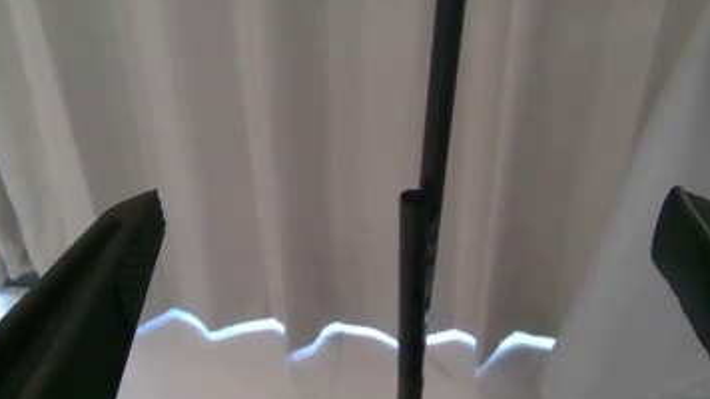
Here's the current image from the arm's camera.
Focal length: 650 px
Figure out the depth difference between the point at (176,382) and the closer point at (629,118)

Approx. 0.23 metres.

Figure out the depth difference between the point at (204,156) and the closer point at (453,84)

Approx. 0.77 metres.

Figure out the depth difference between the point at (188,96) and the closer point at (455,58)

Approx. 0.72 metres.

What depth does the camera see the point at (451,256) at?

Approx. 1.37 metres.

For the log: distance between the point at (451,256) and the point at (176,382)?

Approx. 0.65 metres.

distance from the point at (629,118) to the point at (188,96)?

Approx. 0.80 metres.

